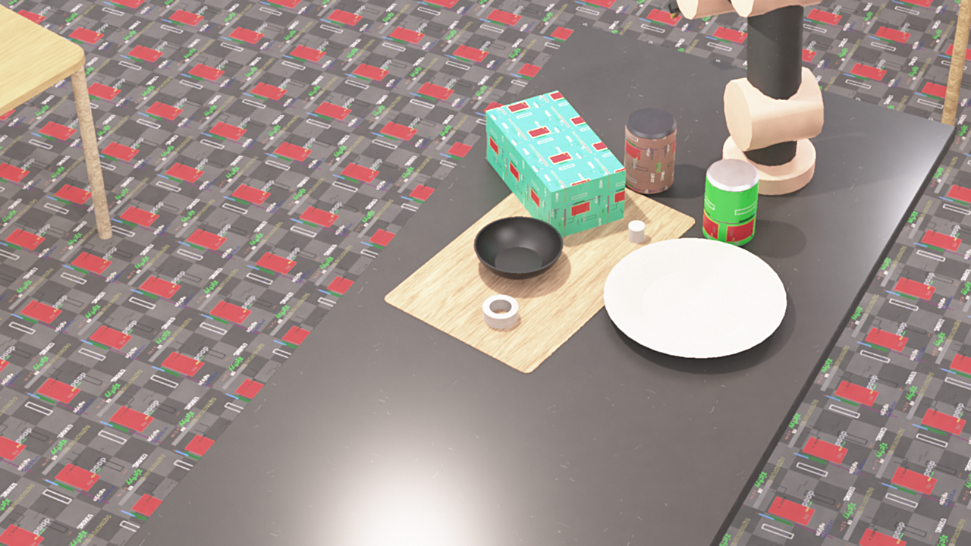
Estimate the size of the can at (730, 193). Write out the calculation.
Physical size ≈ 12.0 cm
Edges: (726, 243), (734, 159)
Apparent size = √((734 − 726)² + (243 − 159)²) = 84 px
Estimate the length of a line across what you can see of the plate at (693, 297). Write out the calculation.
Physical size ≈ 25.0 cm
Edges: (604, 293), (785, 302)
Apparent size = √((785 − 604)² + (302 − 293)²) = 181 px
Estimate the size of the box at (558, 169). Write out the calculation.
Physical size ≈ 24.0 cm
Edges: (504, 106), (605, 224)
Apparent size = √((605 − 504)² + (224 − 106)²) = 155 px
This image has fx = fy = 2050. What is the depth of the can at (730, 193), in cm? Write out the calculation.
Depth = focal length × physical size / apparent size = 2050 × 12.0 / 84 = 292.9 cm
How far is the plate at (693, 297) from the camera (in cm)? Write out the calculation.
Depth = focal length × physical size / apparent size = 2050 × 25.0 / 181 = 283.1 cm
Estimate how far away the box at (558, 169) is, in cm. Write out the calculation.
Depth = focal length × physical size / apparent size = 2050 × 24.0 / 155 = 317.4 cm
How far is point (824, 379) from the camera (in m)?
3.957
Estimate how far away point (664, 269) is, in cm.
289.0
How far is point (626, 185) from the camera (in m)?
3.041
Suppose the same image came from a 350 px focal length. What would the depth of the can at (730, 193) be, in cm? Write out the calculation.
Depth = focal length × physical size / apparent size = 350 × 12.0 / 84 = 50.0 cm
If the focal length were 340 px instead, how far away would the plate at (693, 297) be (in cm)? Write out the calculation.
Depth = focal length × physical size / apparent size = 340 × 25.0 / 181 = 47.0 cm
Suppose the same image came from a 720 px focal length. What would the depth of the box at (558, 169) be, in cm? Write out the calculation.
Depth = focal length × physical size / apparent size = 720 × 24.0 / 155 = 111.5 cm
